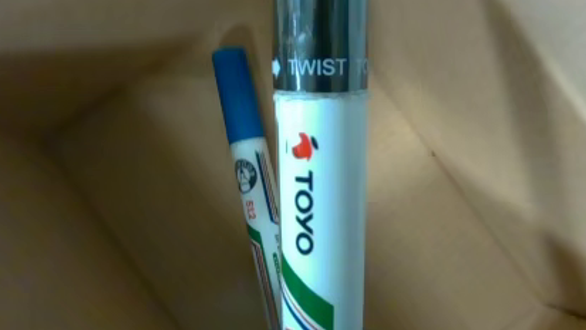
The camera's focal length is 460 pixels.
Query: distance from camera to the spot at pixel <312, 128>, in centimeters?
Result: About 7.2 cm.
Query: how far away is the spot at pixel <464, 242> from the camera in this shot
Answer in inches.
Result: It's roughly 7.8 in from the lens.
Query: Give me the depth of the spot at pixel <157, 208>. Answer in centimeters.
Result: The spot at pixel <157, 208> sits about 19.9 cm away.
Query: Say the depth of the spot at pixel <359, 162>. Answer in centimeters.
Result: 7.4 cm or so.
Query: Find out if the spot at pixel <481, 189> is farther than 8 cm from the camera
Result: Yes.
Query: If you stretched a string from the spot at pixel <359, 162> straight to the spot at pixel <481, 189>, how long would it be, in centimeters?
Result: Just about 12.6 cm.
